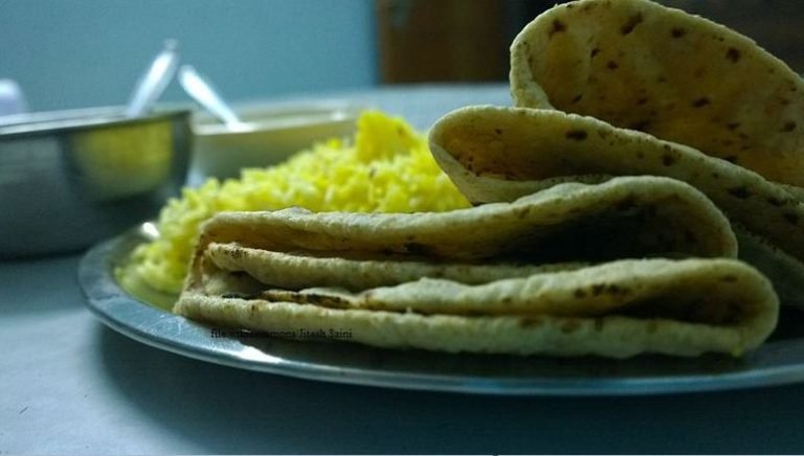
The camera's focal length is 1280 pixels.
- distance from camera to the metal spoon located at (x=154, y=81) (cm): 66.5
